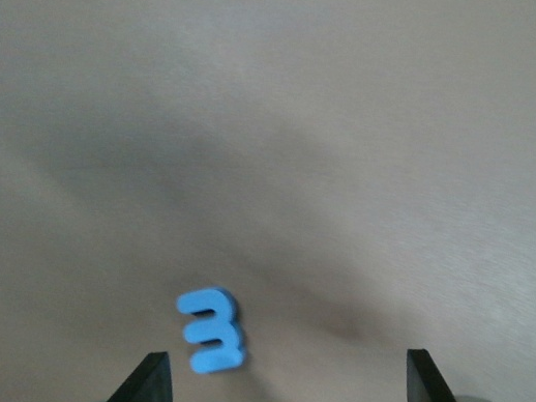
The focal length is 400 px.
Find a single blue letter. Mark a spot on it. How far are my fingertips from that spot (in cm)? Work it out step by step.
Where the fingertips would meet: at (289, 355), depth: about 16.4 cm
Single blue letter: at (211, 328), depth: about 17.9 cm
Ahead = object depth - fingertip depth = 17.9 - 16.4 = 1.5 cm
Right of the fingertips: about -3.6 cm
Down from the fingertips: about -0.7 cm
Distance = sqrt(ahead^2 + right^2 + down^2) = sqrt(1.5^2 + (-3.6)^2 + (-0.7)^2) = 4.0 cm
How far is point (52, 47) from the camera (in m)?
0.196
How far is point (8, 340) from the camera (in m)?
0.195
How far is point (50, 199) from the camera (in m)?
0.195
